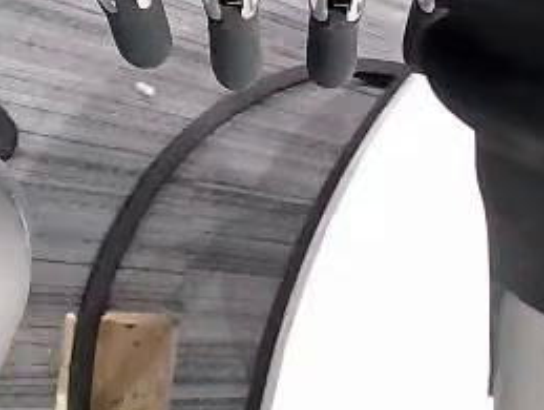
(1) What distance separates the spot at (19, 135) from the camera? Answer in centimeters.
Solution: About 59.4 cm.
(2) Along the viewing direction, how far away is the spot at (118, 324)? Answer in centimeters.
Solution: About 61.8 cm.
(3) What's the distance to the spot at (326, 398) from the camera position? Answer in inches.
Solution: About 12.4 in.
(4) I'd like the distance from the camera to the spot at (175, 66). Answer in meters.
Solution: About 0.661 m.
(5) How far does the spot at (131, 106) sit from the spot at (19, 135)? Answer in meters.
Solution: About 0.106 m.
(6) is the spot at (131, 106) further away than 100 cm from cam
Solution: No.
